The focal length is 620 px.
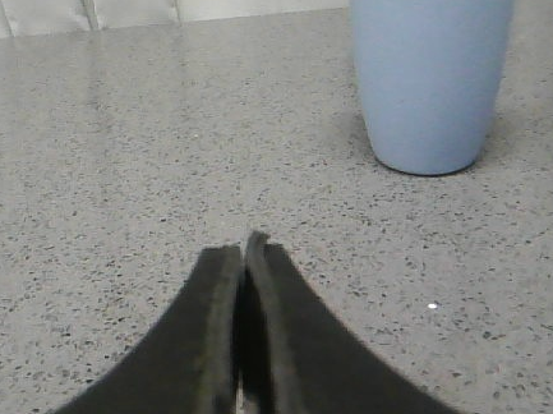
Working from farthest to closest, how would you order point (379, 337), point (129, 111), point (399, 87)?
1. point (129, 111)
2. point (399, 87)
3. point (379, 337)

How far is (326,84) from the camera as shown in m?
0.46

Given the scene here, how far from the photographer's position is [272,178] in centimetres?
33.6

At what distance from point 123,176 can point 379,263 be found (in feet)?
0.52

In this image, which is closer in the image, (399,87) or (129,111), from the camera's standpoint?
(399,87)

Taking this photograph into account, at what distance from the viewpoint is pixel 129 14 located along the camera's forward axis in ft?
2.14

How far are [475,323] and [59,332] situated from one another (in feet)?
0.50

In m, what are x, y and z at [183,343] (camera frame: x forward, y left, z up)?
(0.083, 0.012, -0.018)

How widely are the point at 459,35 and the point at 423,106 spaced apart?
38 millimetres

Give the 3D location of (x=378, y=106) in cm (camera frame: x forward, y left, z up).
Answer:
(31.4, -5.1, 5.0)

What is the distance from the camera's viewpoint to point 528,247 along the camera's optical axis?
26.8cm

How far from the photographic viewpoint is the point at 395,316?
23.7 centimetres

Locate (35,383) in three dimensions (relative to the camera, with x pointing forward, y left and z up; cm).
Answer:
(21.8, 8.3, -6.0)

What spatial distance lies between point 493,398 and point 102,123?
1.021ft

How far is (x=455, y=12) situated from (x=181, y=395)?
0.24 m

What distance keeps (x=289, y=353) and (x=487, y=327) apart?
16.5 centimetres

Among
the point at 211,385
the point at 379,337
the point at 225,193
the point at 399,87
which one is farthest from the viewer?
the point at 225,193

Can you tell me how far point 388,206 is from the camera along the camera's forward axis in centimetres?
30.4

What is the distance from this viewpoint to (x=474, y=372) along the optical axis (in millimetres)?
212

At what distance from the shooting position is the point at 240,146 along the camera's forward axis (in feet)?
1.23

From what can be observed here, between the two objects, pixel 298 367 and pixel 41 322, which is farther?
pixel 41 322

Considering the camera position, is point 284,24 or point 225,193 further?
point 284,24

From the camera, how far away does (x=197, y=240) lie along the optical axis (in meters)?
0.29
